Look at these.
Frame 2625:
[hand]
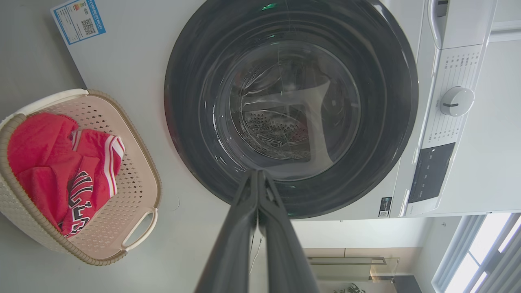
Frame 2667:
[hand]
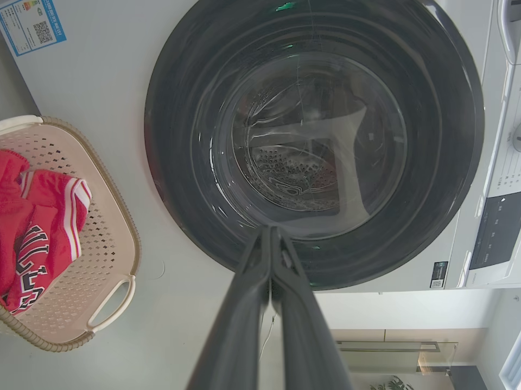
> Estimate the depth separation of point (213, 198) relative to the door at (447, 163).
0.102 meters
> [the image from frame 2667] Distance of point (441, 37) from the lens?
0.285 meters
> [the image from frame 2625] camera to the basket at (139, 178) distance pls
0.444 meters
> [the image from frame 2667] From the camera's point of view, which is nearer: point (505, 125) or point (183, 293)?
point (505, 125)
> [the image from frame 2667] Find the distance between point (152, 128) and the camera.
0.366 meters
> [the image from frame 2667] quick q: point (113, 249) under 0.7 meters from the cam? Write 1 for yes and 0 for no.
1
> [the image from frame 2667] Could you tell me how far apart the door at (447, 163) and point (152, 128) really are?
0.397 meters
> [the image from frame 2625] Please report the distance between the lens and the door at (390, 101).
0.336 meters
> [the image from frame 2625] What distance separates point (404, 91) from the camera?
0.325 meters
